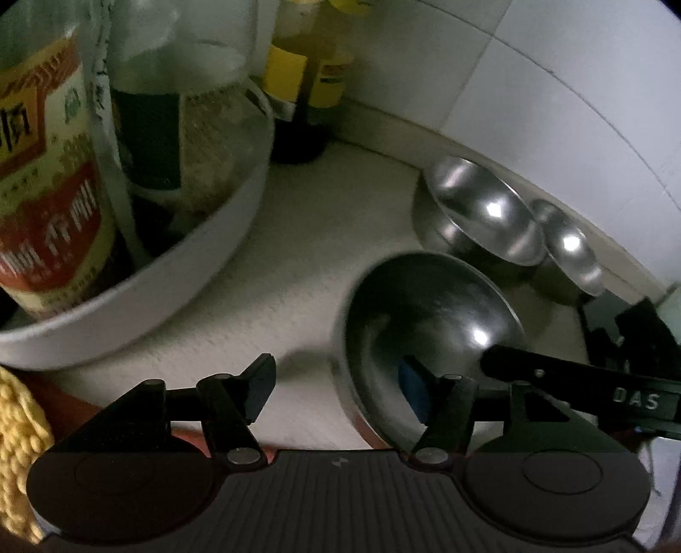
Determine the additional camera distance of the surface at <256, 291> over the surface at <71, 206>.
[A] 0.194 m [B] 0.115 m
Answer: B
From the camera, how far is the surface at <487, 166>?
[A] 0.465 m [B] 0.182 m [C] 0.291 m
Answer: C
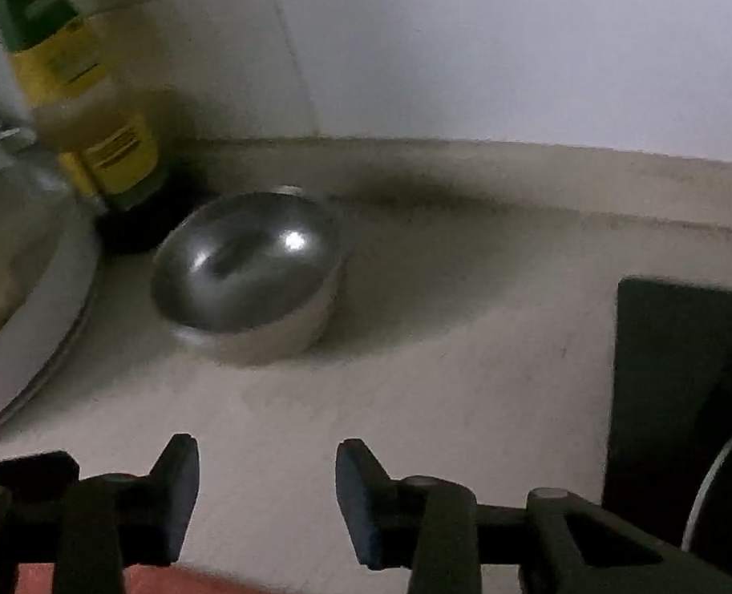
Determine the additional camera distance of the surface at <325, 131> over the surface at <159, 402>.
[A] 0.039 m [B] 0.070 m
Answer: B
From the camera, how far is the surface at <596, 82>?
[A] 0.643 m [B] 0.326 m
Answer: B
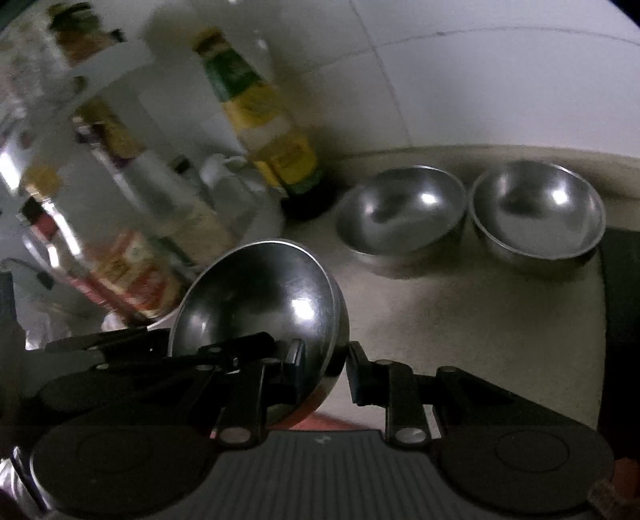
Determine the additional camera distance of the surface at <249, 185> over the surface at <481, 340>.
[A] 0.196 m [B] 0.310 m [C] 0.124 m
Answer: A
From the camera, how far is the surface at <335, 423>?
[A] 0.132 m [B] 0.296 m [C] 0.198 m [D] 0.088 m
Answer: C
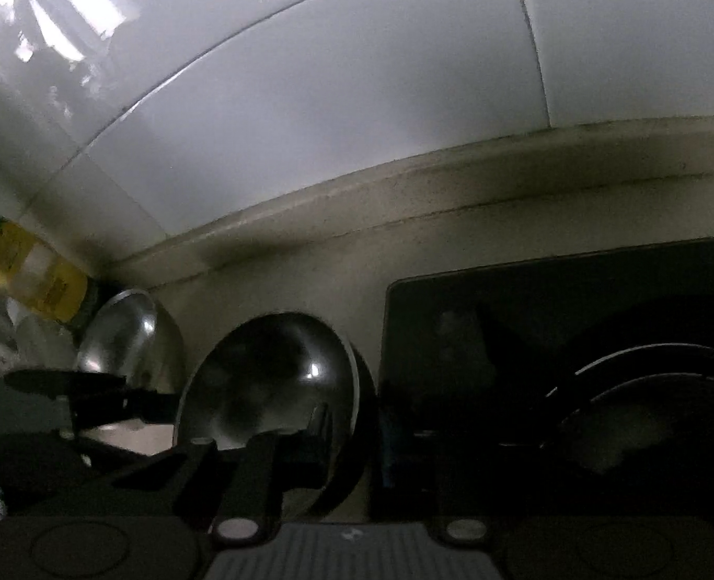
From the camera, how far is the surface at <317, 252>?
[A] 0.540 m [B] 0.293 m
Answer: B
